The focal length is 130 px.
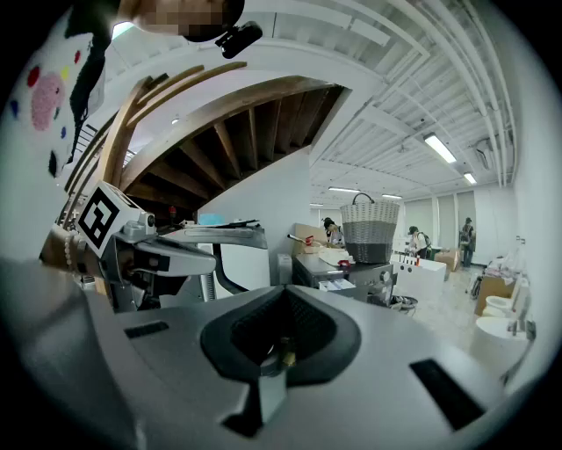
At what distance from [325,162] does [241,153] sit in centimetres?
220.0

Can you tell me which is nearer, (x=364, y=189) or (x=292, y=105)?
(x=292, y=105)

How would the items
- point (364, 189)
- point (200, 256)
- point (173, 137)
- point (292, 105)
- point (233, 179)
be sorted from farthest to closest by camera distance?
point (364, 189) → point (233, 179) → point (292, 105) → point (173, 137) → point (200, 256)

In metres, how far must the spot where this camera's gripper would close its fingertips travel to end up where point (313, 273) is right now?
0.611

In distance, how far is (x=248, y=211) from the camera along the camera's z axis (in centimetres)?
194.9

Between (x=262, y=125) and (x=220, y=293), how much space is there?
1475 millimetres

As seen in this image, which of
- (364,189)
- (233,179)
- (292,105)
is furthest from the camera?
(364,189)

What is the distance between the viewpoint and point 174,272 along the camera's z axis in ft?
0.390

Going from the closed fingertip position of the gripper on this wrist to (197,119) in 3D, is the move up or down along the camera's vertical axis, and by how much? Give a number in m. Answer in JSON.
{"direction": "up", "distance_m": 0.740}

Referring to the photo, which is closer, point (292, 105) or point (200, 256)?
point (200, 256)

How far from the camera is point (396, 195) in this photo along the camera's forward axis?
14.580 feet

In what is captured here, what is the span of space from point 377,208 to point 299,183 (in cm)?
155.2

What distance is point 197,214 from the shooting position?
1.863m

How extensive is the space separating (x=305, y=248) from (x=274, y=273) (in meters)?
0.951

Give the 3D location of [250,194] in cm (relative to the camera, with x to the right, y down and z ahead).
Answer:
(-52.1, -41.3, 194.5)

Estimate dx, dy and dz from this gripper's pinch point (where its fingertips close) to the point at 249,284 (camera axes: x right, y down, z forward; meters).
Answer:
(-0.180, 0.279, 0.545)

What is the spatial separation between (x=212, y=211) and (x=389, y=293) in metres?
2.208

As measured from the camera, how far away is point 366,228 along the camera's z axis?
2.589 ft

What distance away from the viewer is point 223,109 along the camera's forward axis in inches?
26.76

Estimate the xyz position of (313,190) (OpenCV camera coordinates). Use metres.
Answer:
(1.103, -1.250, 5.076)

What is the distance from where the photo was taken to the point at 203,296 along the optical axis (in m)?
0.516

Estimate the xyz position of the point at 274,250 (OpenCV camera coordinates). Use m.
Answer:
(-0.170, 0.462, 2.069)

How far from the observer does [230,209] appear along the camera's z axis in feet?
6.169

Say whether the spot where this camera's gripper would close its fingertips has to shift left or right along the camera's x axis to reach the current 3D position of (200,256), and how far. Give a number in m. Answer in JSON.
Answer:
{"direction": "left", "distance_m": 0.096}

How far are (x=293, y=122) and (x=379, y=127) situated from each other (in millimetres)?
1458

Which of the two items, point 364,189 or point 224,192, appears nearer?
point 224,192

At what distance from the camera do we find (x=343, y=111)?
115.4 cm
